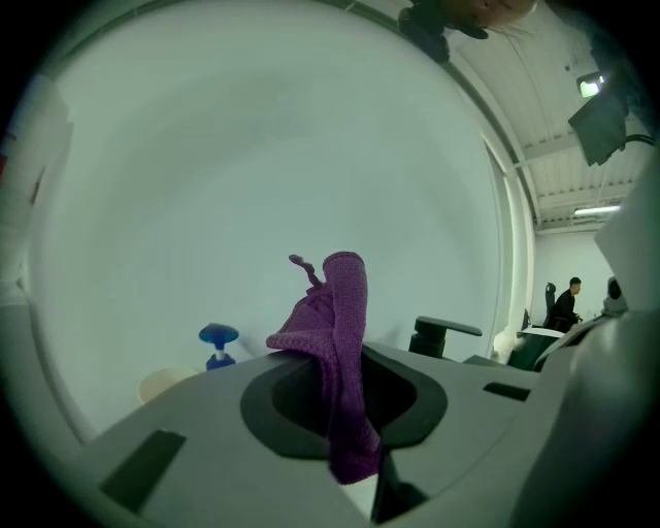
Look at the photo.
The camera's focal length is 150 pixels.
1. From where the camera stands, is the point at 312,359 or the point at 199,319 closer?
The point at 312,359 is nearer the lens.
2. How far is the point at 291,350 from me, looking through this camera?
84 mm from the camera.
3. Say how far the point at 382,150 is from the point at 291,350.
Close to 340 mm.
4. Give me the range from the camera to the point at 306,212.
Roughly 202 mm.
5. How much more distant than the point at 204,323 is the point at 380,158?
96 mm.
